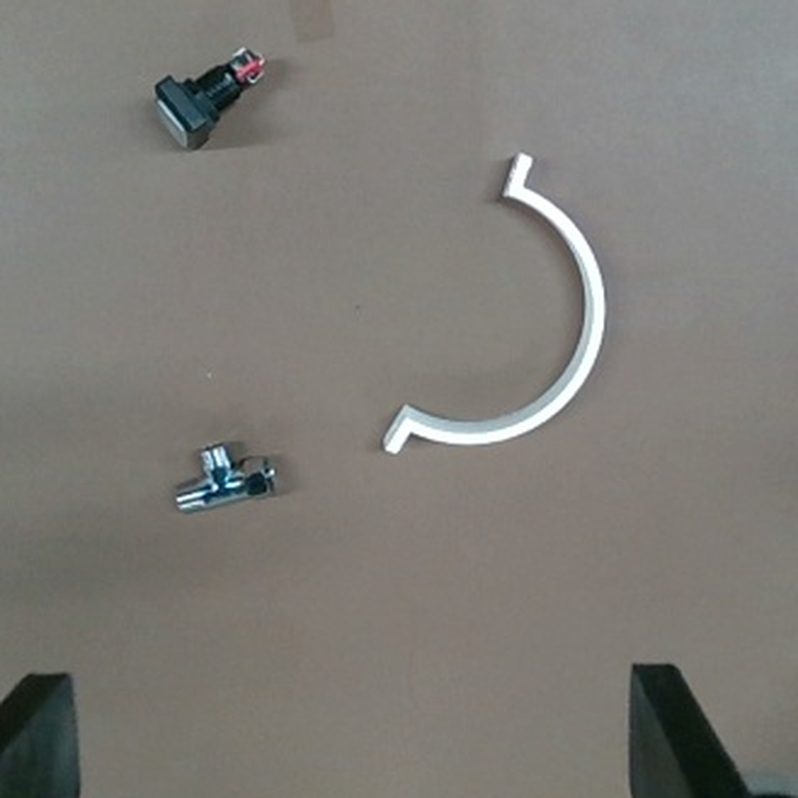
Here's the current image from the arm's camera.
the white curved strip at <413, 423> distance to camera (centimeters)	57.0
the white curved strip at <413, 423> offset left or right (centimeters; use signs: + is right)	+0.7
